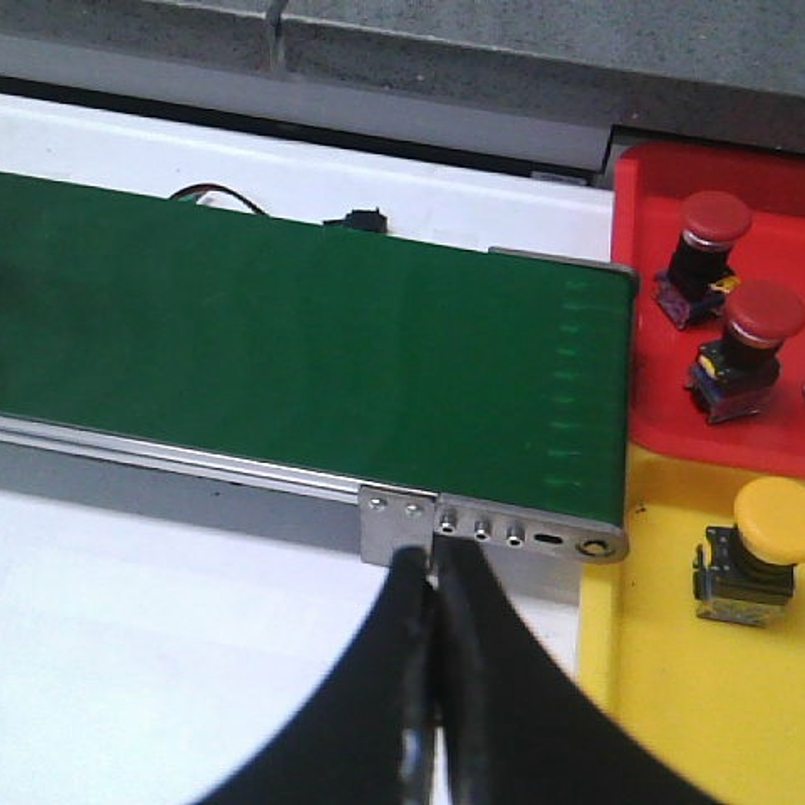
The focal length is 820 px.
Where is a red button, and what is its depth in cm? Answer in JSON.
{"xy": [715, 217], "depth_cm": 44.6}
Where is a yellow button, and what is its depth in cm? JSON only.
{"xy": [782, 520], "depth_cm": 33.2}
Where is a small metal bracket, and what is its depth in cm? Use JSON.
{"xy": [394, 515], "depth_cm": 35.7}
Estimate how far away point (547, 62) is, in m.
0.506
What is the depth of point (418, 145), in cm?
58.8
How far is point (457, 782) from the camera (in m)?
0.082
